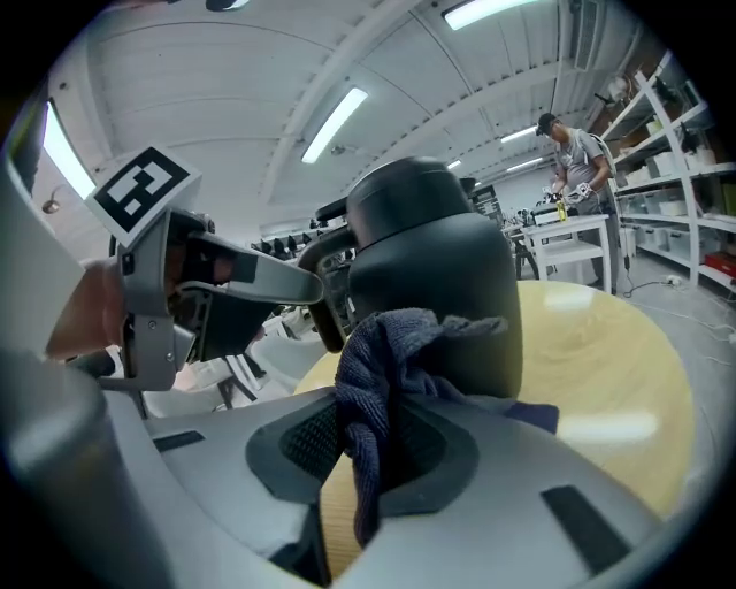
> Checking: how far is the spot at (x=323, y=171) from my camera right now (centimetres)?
271.9 cm
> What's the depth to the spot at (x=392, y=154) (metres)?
2.680 m
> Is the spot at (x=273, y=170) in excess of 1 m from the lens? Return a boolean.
true
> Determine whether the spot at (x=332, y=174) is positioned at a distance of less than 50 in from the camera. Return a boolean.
false
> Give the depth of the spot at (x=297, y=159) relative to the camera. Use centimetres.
211.4 cm
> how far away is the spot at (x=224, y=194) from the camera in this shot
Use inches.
80.8 in
